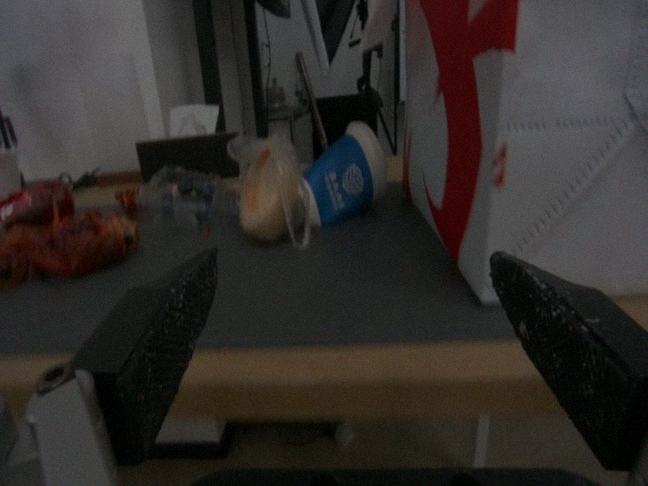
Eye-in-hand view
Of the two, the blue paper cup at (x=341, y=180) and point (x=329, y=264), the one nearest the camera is point (x=329, y=264).
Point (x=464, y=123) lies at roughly 0.242 meters from the camera.
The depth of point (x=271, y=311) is 0.260 meters.
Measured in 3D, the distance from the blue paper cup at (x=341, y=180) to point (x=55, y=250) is 0.333 meters.
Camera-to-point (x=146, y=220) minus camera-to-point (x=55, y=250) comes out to 0.155 meters.
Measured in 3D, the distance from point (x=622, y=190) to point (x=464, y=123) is 0.105 meters.
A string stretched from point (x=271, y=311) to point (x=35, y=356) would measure 0.178 meters.
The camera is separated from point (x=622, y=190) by 0.214 meters.
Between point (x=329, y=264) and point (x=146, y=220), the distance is 0.346 meters.
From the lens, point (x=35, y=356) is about 0.245 meters away.
